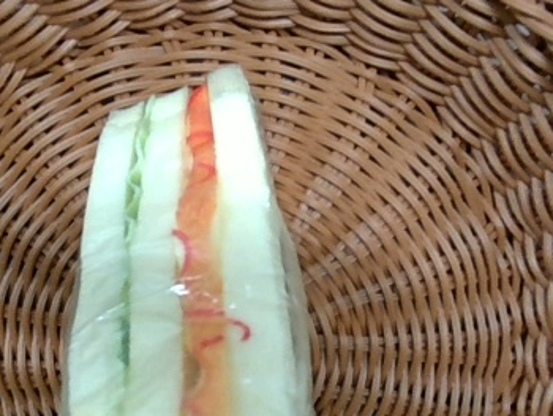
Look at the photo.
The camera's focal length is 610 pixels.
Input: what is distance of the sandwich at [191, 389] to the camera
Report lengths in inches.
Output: 4.7 in
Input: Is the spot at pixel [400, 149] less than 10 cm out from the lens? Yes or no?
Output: no
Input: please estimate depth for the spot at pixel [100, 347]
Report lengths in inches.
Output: 5.0 in
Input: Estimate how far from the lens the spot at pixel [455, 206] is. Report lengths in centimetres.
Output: 20.8 cm
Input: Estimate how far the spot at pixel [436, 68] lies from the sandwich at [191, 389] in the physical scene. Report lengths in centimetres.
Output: 12.7 cm
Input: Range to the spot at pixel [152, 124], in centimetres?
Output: 17.0 cm
